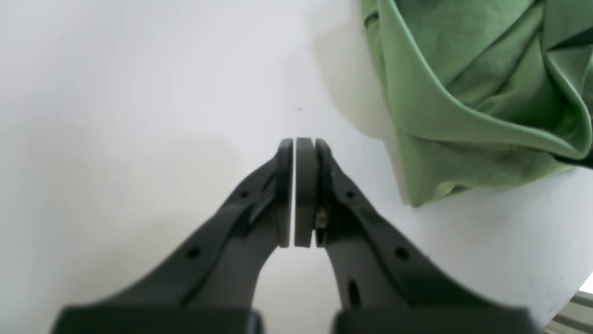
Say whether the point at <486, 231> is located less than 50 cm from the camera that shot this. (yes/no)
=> yes
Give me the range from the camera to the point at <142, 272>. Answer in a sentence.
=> The depth is 17.1 cm.
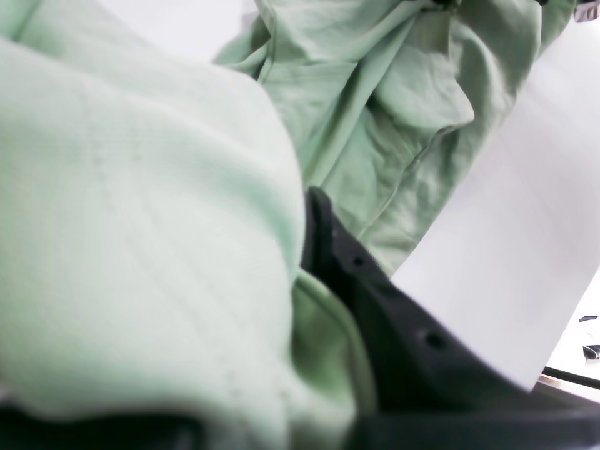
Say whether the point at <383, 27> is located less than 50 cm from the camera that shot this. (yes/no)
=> yes
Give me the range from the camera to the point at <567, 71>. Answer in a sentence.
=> The depth is 28.9 cm.
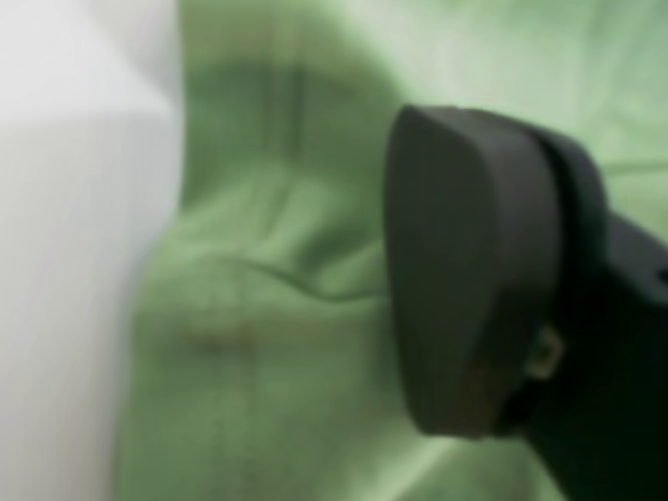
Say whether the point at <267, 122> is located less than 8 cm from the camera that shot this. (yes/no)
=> no
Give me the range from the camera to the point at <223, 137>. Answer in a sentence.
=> The depth is 12.2 cm.
